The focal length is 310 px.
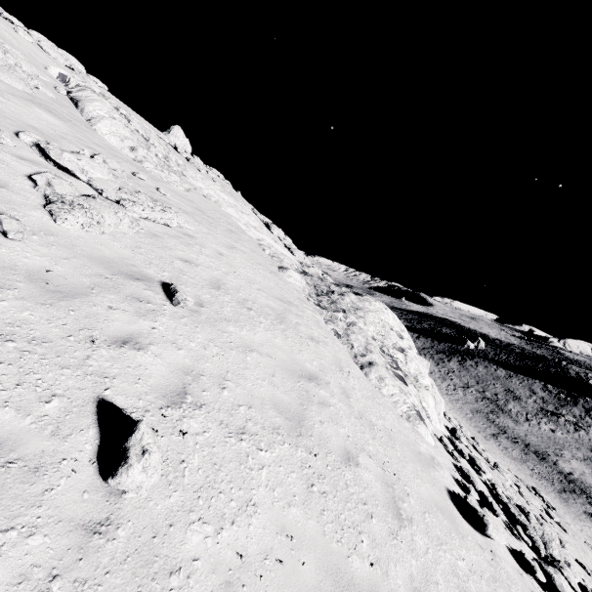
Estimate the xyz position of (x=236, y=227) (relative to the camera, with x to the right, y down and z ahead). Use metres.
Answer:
(-3.07, -3.57, 16.15)

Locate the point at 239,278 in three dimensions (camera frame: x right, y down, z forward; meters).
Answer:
(-1.80, -0.54, 9.96)

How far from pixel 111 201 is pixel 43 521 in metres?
7.23

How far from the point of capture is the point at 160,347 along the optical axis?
496 cm

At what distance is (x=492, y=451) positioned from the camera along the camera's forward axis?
29332 mm

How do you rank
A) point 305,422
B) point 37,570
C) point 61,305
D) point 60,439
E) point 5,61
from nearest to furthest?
point 37,570 < point 60,439 < point 61,305 < point 305,422 < point 5,61

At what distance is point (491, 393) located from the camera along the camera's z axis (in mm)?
52958

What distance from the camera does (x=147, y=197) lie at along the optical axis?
30.1 feet

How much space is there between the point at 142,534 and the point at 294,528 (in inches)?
72.0

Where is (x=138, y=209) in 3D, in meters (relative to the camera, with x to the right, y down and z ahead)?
(-4.34, -2.37, 8.53)

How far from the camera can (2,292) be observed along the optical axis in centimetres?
394

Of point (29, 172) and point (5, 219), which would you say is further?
point (29, 172)

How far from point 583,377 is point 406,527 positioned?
79.5 meters

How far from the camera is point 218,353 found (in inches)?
229

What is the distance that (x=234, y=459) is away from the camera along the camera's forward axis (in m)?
4.08

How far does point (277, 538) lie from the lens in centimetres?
356

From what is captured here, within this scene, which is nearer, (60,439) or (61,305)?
(60,439)

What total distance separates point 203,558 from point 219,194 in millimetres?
19815

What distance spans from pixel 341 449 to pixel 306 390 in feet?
4.59

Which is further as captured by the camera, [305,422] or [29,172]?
[29,172]

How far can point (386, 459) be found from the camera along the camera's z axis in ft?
22.1

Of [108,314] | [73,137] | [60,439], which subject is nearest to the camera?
[60,439]

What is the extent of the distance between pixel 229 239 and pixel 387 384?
8296mm
